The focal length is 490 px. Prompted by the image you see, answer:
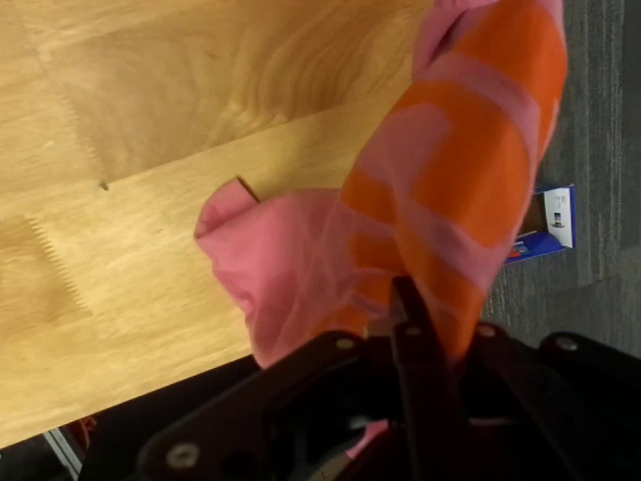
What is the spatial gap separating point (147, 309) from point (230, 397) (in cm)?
25.7

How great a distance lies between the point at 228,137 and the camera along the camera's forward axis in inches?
12.21

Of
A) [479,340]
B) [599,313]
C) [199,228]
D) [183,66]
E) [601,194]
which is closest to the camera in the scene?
[479,340]

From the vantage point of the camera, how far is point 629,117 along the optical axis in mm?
1348

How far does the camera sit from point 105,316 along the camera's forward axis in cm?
33.3

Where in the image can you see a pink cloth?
(397, 201)

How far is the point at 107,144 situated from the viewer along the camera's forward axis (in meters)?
0.298

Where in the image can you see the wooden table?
(136, 260)

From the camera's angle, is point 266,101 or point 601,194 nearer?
point 266,101

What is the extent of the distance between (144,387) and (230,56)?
0.774 ft

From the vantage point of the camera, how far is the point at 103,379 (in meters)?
0.347

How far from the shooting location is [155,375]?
0.354 meters

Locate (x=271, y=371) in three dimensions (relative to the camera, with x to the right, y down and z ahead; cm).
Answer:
(-1.1, 2.9, 11.0)

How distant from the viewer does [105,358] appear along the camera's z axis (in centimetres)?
34.2

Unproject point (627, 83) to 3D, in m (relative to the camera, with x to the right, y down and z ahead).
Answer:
(0.838, -0.429, 1.317)

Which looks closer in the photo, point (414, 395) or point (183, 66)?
point (414, 395)

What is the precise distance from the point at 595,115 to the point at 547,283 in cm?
50.5

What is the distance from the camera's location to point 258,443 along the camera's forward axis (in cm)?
9.0

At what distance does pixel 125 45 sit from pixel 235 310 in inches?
7.14
